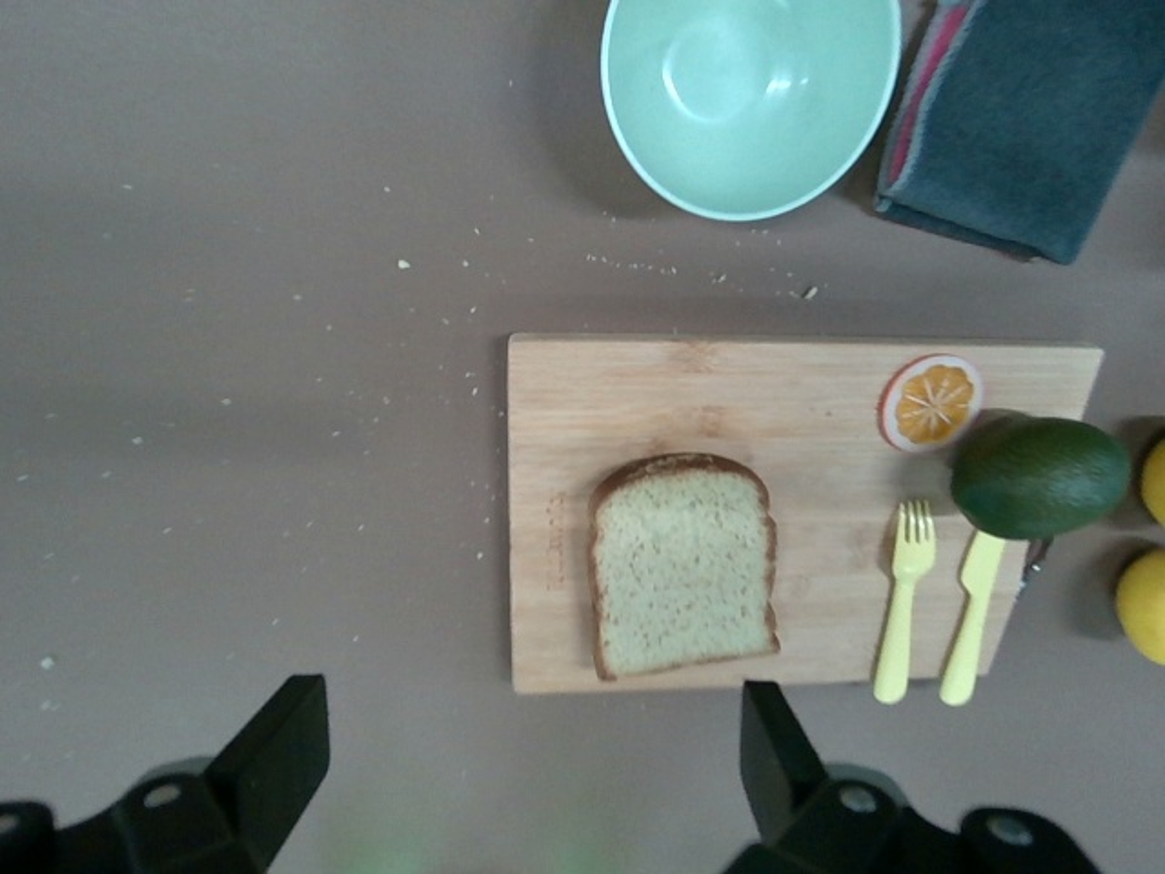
[request] Is the orange slice at x=932, y=401 narrow enough for gripper fingers that max out at 0.091 m? Write 1 for yes and 0 for no.
[reply] 1
[request] Going by the photo, to move the wooden cutting board at x=787, y=408 to where the yellow knife at x=980, y=565 is, would you go right or left?
[reply] right
[request] With respect to the image's vertical axis, is the yellow fork at x=912, y=565 displaced down or up from the orange slice at x=932, y=401?
[reply] down
[request] Is it left or right that the yellow fork at x=912, y=565 needs to move in order to be horizontally centred in the image?
[reply] left
[request] In the photo, compared with the orange slice at x=932, y=401, is the yellow knife at x=980, y=565 down or up?
[reply] down
